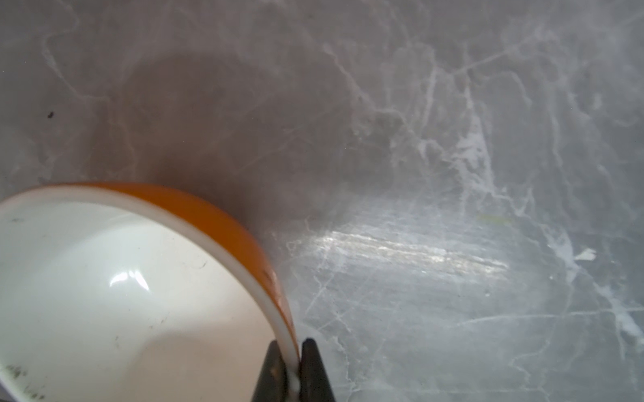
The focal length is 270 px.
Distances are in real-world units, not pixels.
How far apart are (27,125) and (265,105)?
0.11 m

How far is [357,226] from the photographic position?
0.417ft

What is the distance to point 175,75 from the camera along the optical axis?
0.346 ft

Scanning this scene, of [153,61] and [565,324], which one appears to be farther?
[565,324]

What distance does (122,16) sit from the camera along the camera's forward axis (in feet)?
0.32

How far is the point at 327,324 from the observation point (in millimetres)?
148

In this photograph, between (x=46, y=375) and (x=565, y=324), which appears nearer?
(x=46, y=375)

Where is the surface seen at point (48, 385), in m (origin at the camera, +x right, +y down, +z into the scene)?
(-0.110, 0.070, 0.099)

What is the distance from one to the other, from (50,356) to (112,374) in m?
0.03

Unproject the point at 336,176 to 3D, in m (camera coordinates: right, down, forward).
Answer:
(0.006, -0.010, 0.119)

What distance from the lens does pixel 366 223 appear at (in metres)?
0.13

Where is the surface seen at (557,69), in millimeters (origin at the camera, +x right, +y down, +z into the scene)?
(82, -43, 104)

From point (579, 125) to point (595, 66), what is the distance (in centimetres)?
1.9

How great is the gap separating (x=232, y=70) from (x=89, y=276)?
105 millimetres

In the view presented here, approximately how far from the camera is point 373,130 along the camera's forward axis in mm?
112

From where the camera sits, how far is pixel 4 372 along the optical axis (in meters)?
0.09

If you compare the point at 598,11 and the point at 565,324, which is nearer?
the point at 598,11

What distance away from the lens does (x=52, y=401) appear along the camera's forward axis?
99 millimetres

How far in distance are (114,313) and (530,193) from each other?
0.19 m

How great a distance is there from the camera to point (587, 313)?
0.459 ft

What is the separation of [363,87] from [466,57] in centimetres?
3.7
